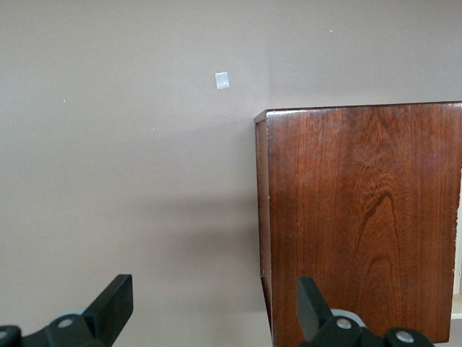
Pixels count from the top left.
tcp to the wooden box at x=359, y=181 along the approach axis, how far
203 mm

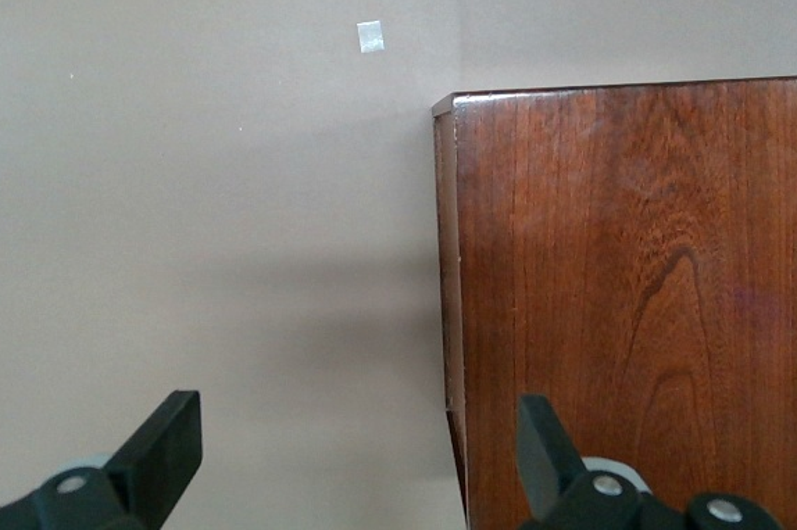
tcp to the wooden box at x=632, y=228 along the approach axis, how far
206 mm

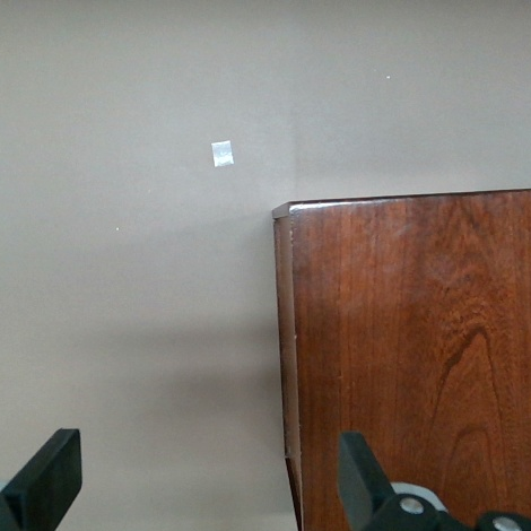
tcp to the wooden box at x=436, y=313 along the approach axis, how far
204 mm

